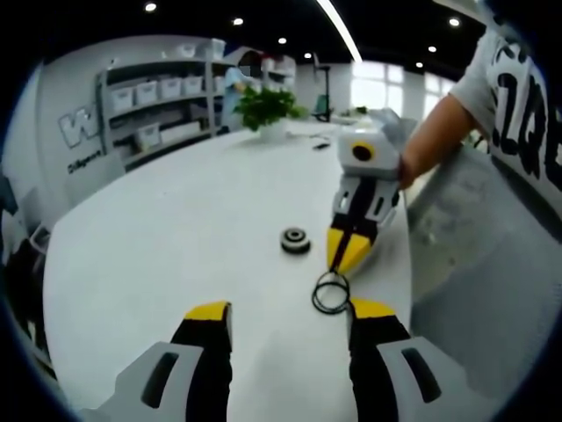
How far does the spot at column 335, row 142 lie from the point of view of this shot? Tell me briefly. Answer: 0.876m, roughly.
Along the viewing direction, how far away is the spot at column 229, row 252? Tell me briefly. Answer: The depth is 0.258m.
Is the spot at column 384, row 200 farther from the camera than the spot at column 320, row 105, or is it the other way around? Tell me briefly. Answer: The spot at column 320, row 105.
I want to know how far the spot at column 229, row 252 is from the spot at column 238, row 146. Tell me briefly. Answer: That's roughly 0.763m.
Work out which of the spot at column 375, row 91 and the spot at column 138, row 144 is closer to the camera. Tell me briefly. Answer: The spot at column 138, row 144 is closer to the camera.
